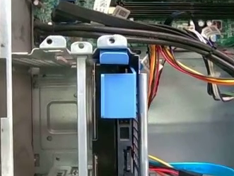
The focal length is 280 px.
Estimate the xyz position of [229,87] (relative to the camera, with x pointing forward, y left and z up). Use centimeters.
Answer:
(30.7, -12.3, 0.0)

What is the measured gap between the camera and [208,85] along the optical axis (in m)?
0.27

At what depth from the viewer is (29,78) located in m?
0.30

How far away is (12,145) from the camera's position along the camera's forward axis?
152mm

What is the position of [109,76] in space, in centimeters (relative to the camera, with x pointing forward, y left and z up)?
(16.3, 0.5, 0.7)

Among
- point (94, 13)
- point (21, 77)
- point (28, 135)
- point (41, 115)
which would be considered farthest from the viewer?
point (41, 115)

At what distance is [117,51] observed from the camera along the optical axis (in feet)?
0.53

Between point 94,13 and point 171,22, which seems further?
point 171,22

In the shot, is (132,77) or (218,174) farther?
(218,174)

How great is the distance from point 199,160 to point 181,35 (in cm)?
15.9

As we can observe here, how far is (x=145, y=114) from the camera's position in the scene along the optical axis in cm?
17.5

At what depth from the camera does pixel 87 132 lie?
0.17 metres

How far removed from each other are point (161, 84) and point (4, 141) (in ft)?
0.69

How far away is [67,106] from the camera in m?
0.32

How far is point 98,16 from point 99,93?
9.2 centimetres

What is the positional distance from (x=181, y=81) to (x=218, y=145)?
87 millimetres

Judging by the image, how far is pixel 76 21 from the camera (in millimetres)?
252
